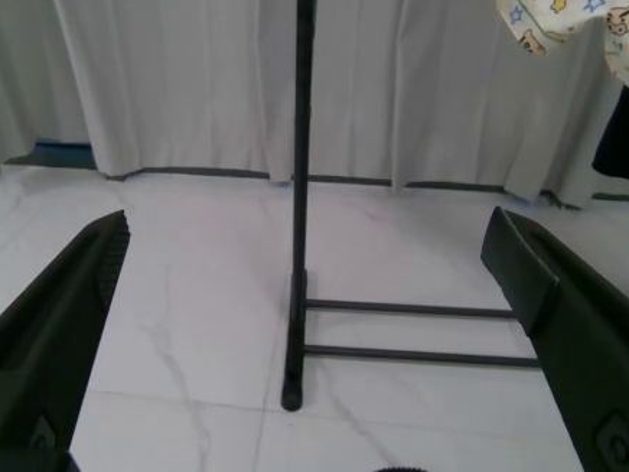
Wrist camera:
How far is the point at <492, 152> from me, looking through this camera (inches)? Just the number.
62.6

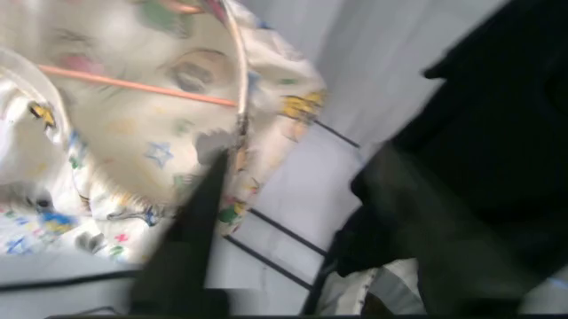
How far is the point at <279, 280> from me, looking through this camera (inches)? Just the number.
41.0

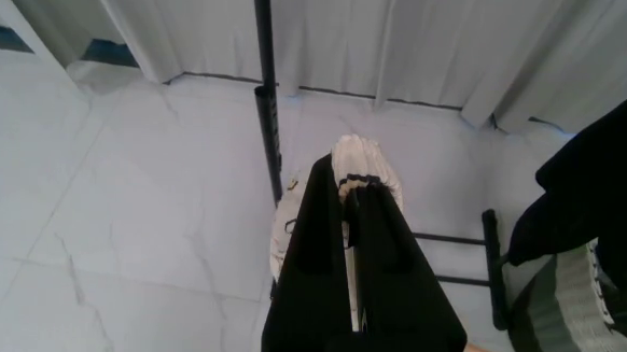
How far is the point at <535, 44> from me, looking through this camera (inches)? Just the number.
45.6

